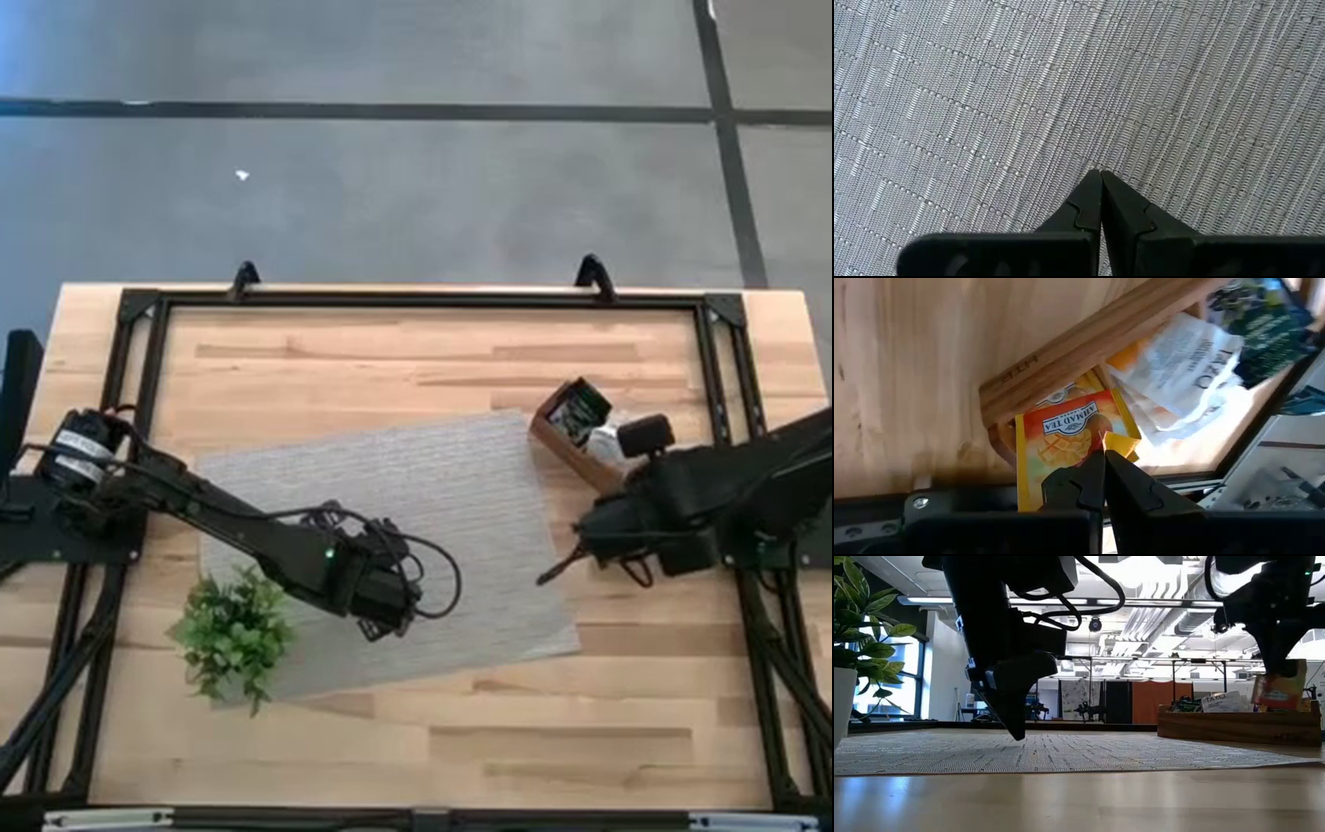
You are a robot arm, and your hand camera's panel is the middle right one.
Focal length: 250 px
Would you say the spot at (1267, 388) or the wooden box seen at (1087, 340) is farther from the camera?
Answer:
I think the spot at (1267, 388).
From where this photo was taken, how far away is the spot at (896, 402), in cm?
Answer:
Roughly 16.7 centimetres from the viewpoint.
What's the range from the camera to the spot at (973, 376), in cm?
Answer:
Estimated at 17.8 centimetres.
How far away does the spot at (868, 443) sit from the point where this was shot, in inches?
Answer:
Estimated at 6.9 inches.
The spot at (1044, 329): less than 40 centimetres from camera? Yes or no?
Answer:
yes
